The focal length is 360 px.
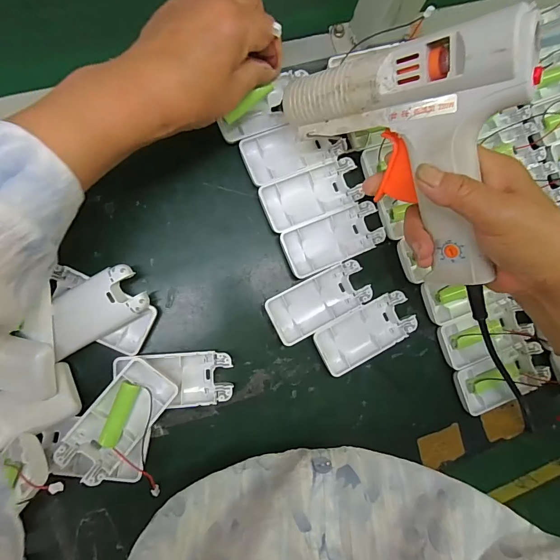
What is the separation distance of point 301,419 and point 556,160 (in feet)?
1.180

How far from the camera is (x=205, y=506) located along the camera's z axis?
23.7 centimetres

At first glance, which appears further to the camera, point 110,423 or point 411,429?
point 411,429

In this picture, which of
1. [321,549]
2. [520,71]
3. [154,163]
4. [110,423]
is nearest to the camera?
[520,71]

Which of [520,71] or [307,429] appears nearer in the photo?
[520,71]

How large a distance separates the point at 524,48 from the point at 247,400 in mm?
308

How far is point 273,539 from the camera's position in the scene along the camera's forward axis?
208mm

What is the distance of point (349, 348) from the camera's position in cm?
33.5

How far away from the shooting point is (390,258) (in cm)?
34.9

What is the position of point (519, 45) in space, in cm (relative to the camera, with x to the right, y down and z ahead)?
(12.3, -12.0, 18.5)

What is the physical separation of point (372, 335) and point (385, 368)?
0.035 m

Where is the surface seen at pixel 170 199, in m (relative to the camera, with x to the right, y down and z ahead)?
(-0.098, -0.072, 0.322)

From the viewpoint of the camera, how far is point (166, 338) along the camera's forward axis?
31.6 cm

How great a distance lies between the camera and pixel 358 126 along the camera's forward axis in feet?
0.867

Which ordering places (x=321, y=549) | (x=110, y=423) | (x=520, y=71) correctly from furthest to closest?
(x=110, y=423) → (x=321, y=549) → (x=520, y=71)

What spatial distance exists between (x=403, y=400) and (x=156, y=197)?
11.80 inches

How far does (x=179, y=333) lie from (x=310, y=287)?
12.5cm

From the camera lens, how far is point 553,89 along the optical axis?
0.370 m

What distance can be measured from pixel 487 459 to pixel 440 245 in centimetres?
132.1

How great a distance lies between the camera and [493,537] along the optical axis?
9.02 inches

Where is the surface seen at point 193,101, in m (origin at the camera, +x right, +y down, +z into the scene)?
(-0.055, -0.113, 0.228)

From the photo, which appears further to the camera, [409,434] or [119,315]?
[409,434]

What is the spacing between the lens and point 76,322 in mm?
280
